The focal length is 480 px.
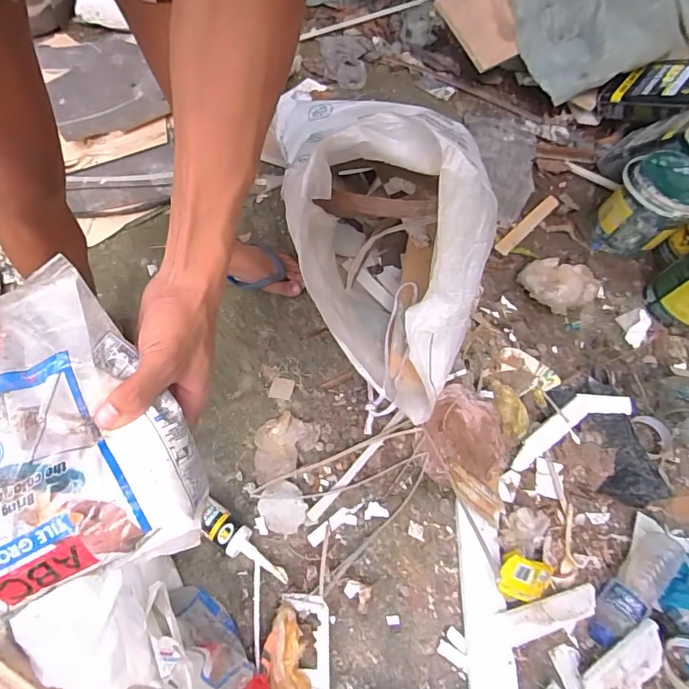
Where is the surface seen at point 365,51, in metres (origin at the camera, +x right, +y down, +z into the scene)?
(0.059, -1.003, 1.597)

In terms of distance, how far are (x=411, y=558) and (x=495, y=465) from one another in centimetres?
23.5

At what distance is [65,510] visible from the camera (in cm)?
27.3

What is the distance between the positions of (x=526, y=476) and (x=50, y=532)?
894 millimetres

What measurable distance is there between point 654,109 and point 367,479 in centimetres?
147.9

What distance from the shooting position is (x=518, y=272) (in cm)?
124.0

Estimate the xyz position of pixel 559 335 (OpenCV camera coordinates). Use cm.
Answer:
(49.7, -3.0, 121.1)

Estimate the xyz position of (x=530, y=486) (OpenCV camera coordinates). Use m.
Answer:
(0.342, 0.264, 0.981)

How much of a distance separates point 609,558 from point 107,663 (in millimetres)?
852

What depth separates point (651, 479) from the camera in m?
1.01

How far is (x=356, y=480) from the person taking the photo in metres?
0.82

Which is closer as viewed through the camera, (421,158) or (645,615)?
(421,158)

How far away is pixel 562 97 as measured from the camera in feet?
4.92

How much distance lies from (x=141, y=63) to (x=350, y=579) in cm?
152.2

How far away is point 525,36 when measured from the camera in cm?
147.9

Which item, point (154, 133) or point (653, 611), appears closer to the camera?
point (653, 611)

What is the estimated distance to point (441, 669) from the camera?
755mm

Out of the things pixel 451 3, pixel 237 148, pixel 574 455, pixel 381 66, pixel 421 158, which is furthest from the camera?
pixel 381 66

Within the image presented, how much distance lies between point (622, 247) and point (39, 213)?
1.41 m

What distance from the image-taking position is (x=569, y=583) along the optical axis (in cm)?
90.9

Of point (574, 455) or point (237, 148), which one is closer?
point (237, 148)

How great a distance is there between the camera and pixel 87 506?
27.7 cm

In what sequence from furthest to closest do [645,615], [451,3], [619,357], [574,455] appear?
[451,3]
[619,357]
[574,455]
[645,615]
